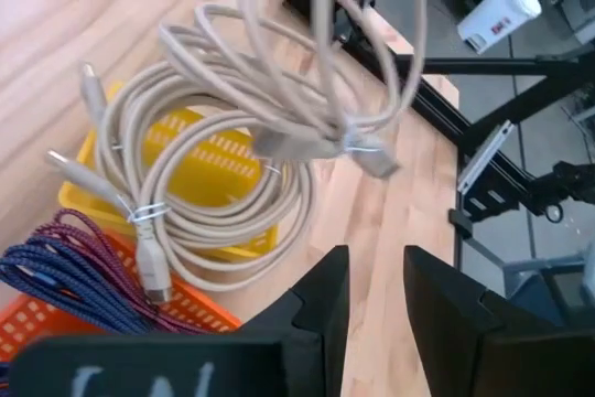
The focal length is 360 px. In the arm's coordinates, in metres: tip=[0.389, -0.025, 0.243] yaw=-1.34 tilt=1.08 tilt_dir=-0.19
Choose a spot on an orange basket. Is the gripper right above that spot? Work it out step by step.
Orange basket: at (29, 320)
Spot straight below the gripper: (168, 368)
Offset right in the image ≈ -0.093 m
Offset up in the image ≈ 0.017 m
Image right, in the arm's axes = (cos(yaw), sin(yaw)) = (cos(-1.34), sin(-1.34)) = (0.229, -0.973)
Image up, in the arm's axes = (-sin(yaw), cos(yaw)) = (0.973, 0.229)
Move = offset right · image right + offset up · image up = -0.093 · (0.229, -0.973) + 0.017 · (0.973, 0.229) = (-0.005, 0.094) m
Goal = tip + move = (0.389, -0.025) + (-0.005, 0.094) = (0.384, 0.069) m
Length of the move = √((-0.005)² + 0.094²) = 0.094 m
Lined up (within 0.02 m)? 0.094 ≥ 0.02, so no
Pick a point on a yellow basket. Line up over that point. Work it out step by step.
Yellow basket: at (217, 172)
Spot straight below the gripper: (168, 368)
Offset right in the image ≈ -0.004 m
Offset up in the image ≈ 0.174 m
Image right, in the arm's axes = (cos(yaw), sin(yaw)) = (cos(-1.34), sin(-1.34)) = (0.229, -0.973)
Image up, in the arm's axes = (-sin(yaw), cos(yaw)) = (0.973, 0.229)
Move = offset right · image right + offset up · image up = -0.004 · (0.229, -0.973) + 0.174 · (0.973, 0.229) = (0.168, 0.044) m
Goal = tip + move = (0.389, -0.025) + (0.168, 0.044) = (0.557, 0.019) m
Length of the move = √(0.168² + 0.044²) = 0.174 m
Lined up to begin with (within 0.02 m)? 0.174 ≥ 0.02, so no
